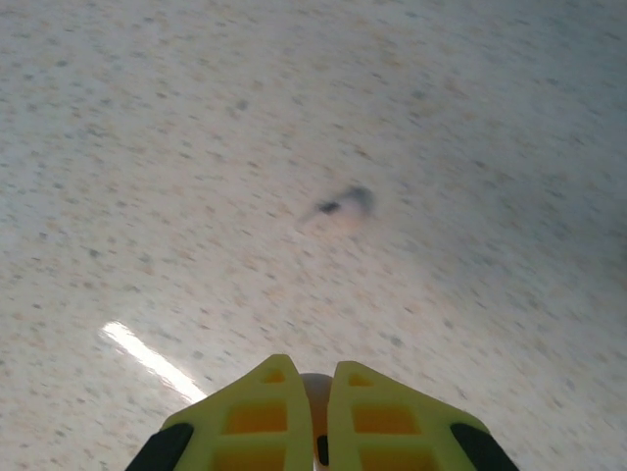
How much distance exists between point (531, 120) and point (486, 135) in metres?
0.022

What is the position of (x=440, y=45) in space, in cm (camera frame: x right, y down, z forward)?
(6.0, -9.3, 18.3)

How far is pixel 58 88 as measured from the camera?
0.630 feet

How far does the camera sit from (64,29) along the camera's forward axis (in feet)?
0.629

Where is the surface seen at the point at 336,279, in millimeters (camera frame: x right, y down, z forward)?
(10, 19, 185)

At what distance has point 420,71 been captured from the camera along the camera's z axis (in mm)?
183

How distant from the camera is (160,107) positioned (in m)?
0.189

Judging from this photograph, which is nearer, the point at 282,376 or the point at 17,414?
the point at 282,376

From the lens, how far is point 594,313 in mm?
180

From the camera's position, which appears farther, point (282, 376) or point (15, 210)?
point (15, 210)

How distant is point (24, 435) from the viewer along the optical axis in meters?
0.193

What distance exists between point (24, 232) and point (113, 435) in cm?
11.2

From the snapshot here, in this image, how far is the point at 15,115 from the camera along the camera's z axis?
0.634ft

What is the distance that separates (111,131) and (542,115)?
0.690 ft

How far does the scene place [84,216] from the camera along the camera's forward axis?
0.628 ft

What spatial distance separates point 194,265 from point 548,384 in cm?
18.0

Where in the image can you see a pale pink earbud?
(315, 392)
